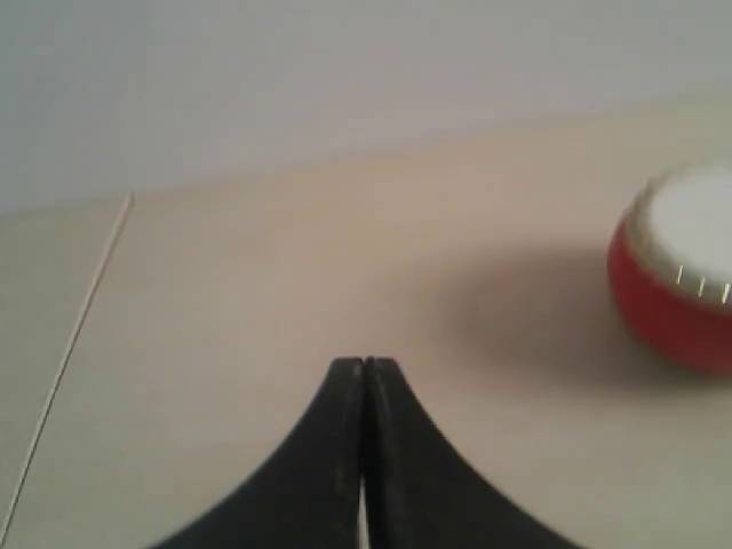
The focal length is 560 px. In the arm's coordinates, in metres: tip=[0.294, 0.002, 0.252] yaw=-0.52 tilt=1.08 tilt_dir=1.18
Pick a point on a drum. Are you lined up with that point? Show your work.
Drum: pixel (669, 256)
Where the gripper would land if it went straight down: below the image
Offset right in the image ~ 0.135 m
Offset up in the image ~ 0.151 m
Image right, in the arm's axes = (cos(yaw), sin(yaw)) = (cos(-0.52), sin(-0.52)) = (0.868, -0.497)
Image up, in the arm's axes = (-sin(yaw), cos(yaw)) = (0.497, 0.868)
Move = offset right * image right + offset up * image up = 0.135 * (0.868, -0.497) + 0.151 * (0.497, 0.868) = (0.192, 0.064) m
Target = tip + move = (0.294, 0.002) + (0.192, 0.064) = (0.486, 0.066) m
Distance to move = sqrt(0.192**2 + 0.064**2) = 0.202 m
Lined up (within 0.02 m)? 0.202 >= 0.02, so no
